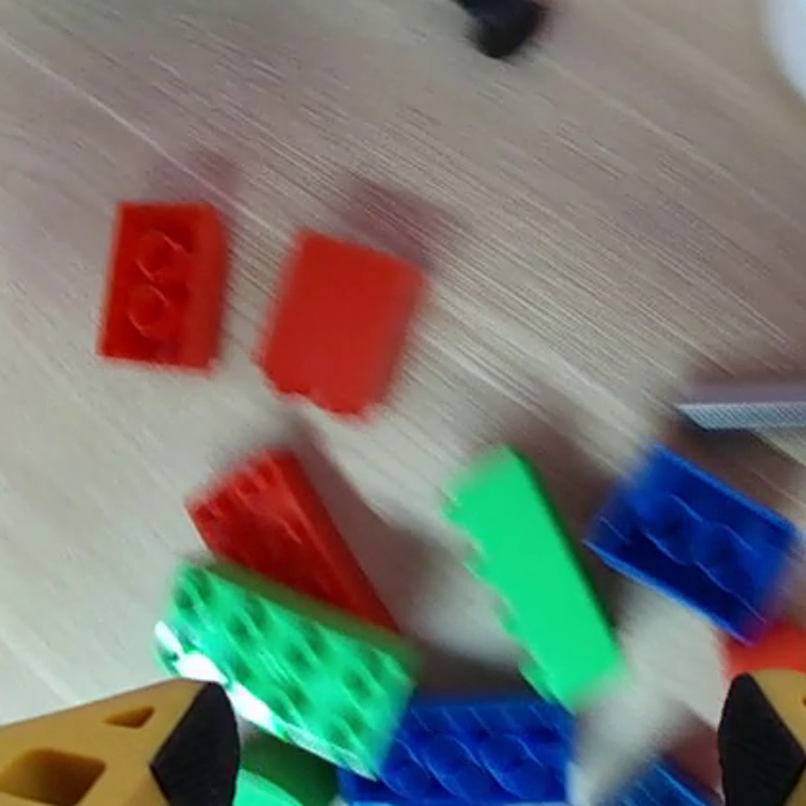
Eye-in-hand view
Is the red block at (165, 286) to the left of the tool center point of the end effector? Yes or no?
Yes

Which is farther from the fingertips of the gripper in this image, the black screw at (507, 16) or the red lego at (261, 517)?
black screw

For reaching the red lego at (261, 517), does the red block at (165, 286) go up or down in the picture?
down

